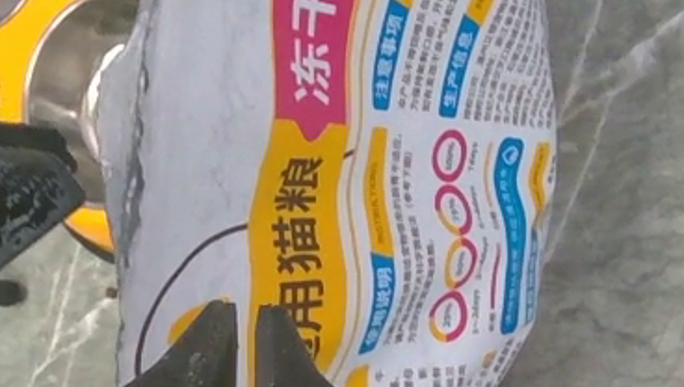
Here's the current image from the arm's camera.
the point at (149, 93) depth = 179 mm.
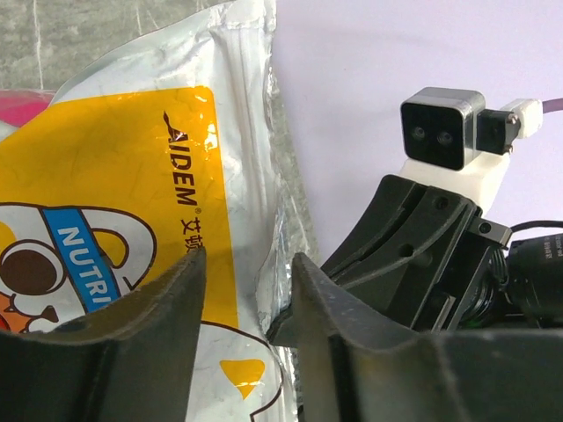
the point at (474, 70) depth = 512 mm.
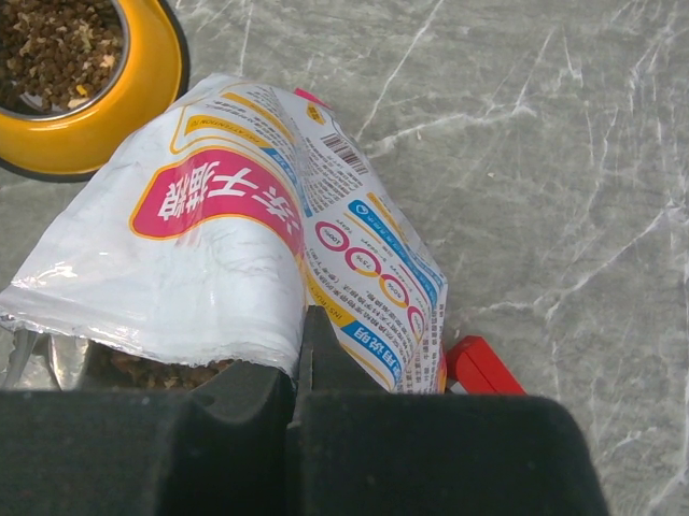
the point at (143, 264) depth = 144 mm.
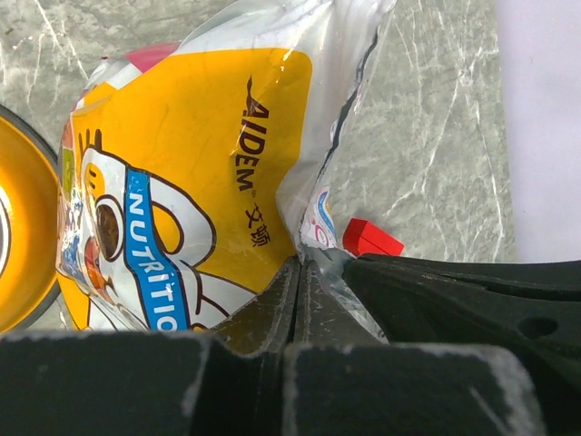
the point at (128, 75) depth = 157 mm.
